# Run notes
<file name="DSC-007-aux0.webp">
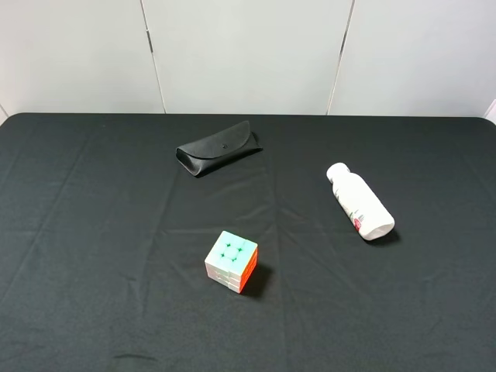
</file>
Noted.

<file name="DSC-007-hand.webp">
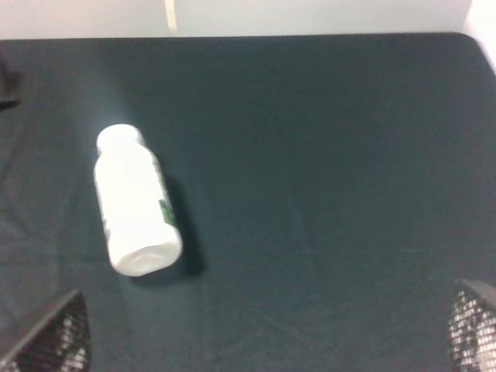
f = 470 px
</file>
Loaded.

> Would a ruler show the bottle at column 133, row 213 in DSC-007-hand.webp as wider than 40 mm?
Yes.
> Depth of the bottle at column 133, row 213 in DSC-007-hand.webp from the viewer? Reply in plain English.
395 mm or so.
